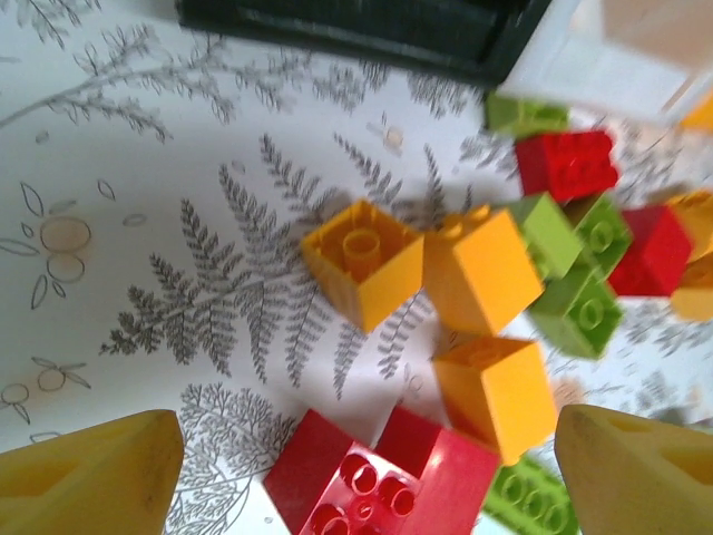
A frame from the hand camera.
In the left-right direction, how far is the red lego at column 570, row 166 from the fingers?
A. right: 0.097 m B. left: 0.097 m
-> A
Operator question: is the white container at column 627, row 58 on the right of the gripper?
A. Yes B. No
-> A
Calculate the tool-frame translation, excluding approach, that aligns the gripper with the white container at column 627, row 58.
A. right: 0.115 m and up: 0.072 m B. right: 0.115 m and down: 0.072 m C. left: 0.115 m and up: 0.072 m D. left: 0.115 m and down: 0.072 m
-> A
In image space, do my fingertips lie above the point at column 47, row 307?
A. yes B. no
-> B
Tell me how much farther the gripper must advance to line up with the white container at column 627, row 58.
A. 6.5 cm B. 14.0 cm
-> B
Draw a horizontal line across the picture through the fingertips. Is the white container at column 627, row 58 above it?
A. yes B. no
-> A
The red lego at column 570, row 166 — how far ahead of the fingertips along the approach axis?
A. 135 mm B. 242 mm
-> A
